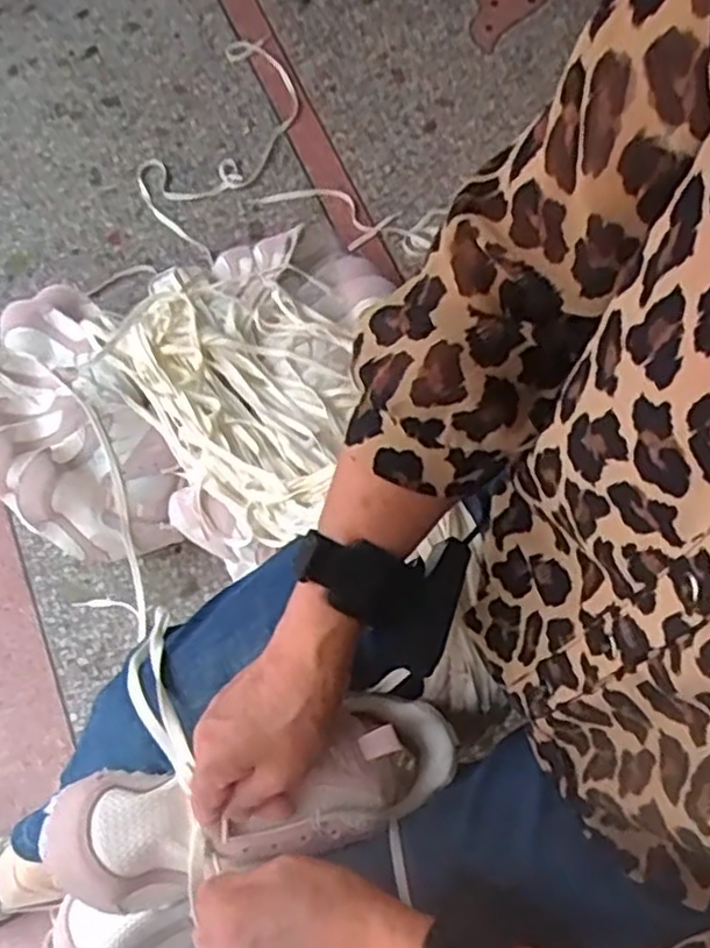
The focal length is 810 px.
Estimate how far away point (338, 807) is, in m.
0.456
